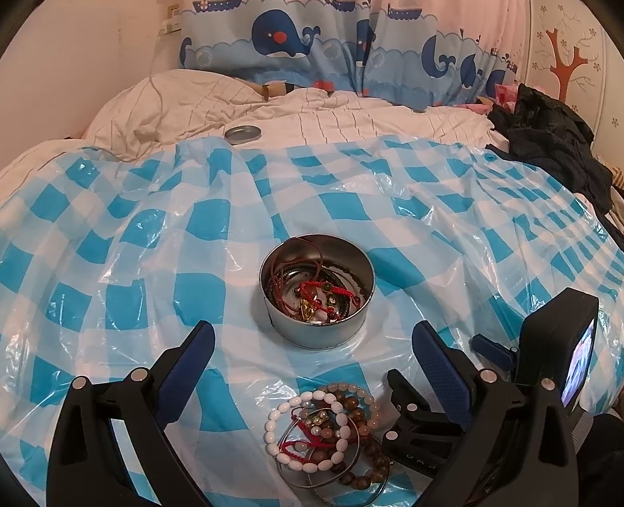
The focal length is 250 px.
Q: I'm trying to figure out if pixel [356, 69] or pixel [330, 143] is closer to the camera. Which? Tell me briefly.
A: Pixel [330, 143] is in front.
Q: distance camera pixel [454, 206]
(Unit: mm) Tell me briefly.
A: I'd say 349 mm.
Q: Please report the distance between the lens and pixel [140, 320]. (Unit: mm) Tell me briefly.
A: Looks like 202 mm.
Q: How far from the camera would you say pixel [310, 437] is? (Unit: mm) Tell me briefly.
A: About 143 mm.
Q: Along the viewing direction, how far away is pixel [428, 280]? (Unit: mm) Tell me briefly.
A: It's about 222 mm away.
